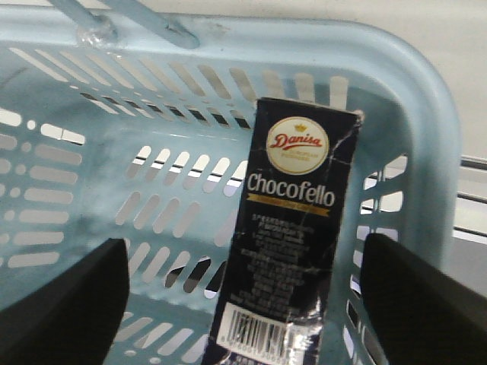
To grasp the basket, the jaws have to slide left.
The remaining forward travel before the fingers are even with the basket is 22.2 cm.
